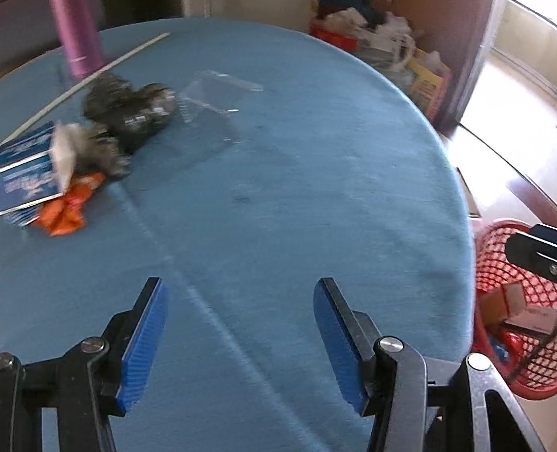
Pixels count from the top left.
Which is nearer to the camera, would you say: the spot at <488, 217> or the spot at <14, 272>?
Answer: the spot at <14, 272>
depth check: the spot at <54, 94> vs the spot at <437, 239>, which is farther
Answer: Farther: the spot at <54, 94>
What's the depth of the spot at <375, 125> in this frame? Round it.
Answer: It's roughly 35 cm from the lens.
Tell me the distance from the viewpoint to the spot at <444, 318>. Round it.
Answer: Approximately 22 cm.
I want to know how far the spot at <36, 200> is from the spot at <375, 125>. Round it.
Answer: Estimated: 36 cm.
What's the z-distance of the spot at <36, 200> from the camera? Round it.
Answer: The camera is 20 cm from the spot at <36, 200>.
